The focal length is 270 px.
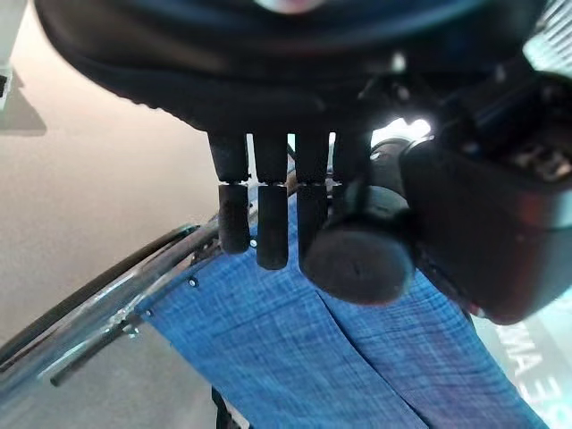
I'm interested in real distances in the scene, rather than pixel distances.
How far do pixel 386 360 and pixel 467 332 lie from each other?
0.207 ft

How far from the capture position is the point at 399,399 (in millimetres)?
221

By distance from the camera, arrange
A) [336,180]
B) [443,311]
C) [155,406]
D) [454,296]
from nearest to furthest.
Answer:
[454,296] < [336,180] < [443,311] < [155,406]

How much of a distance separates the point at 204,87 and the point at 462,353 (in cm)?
20.9

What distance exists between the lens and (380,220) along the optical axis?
0.063m

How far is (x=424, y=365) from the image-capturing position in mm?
194

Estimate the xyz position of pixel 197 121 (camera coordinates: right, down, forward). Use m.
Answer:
(-0.025, -0.025, 0.066)

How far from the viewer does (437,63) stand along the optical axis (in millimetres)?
48

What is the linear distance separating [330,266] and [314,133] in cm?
3.8

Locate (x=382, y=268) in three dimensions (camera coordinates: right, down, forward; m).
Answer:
(0.021, 0.011, 0.066)

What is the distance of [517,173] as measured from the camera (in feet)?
0.140

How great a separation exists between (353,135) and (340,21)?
3.8cm

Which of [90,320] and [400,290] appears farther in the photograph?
[90,320]

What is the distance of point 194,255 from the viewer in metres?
0.216

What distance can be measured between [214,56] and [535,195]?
0.058 meters

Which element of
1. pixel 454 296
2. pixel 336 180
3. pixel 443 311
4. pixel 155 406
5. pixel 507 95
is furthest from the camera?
pixel 155 406

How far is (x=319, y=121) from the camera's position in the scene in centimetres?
6.5

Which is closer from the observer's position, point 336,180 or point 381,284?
point 381,284

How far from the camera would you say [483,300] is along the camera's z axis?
0.190 feet

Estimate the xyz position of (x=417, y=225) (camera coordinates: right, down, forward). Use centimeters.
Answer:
(2.9, 0.0, 6.5)

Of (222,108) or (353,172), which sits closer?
(222,108)

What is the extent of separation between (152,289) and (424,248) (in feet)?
0.772

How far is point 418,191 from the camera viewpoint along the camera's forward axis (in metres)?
0.060
